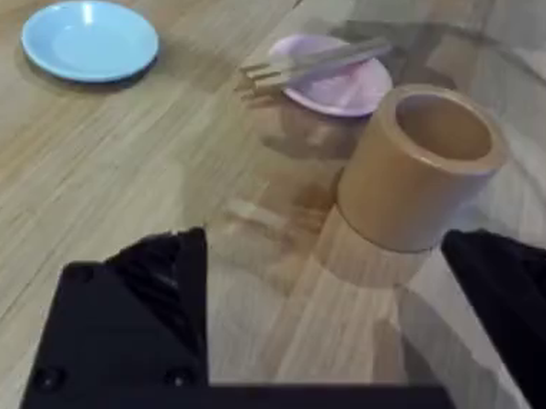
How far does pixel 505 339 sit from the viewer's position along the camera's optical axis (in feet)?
0.59

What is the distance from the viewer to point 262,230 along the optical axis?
0.25 m

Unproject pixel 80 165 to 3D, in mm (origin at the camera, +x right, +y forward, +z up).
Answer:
(-95, 249, 20)

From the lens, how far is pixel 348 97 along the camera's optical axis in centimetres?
32.7

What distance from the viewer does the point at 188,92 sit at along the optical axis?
1.001ft

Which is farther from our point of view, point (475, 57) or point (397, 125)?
point (475, 57)

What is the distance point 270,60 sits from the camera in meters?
0.32

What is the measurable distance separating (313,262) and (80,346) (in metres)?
0.14

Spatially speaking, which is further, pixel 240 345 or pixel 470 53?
pixel 470 53

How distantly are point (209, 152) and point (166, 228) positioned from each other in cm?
5.7

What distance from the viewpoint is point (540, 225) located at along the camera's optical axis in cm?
30.2

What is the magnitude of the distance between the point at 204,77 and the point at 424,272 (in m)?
0.17

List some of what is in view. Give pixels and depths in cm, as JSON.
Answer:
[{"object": "light blue plate", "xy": [91, 39], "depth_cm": 30.9}, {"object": "pink plate", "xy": [353, 90], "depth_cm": 33.3}, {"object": "fork", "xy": [317, 65], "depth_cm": 32.4}, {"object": "tan container", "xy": [423, 166], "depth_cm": 22.5}]

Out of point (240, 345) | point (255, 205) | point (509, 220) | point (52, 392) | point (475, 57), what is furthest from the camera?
point (475, 57)

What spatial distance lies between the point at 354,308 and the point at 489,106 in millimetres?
202

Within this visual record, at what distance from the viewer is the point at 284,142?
29.6cm

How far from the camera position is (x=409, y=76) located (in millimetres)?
369

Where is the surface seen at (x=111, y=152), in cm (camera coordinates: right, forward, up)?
(-8.3, 26.0, 2.7)
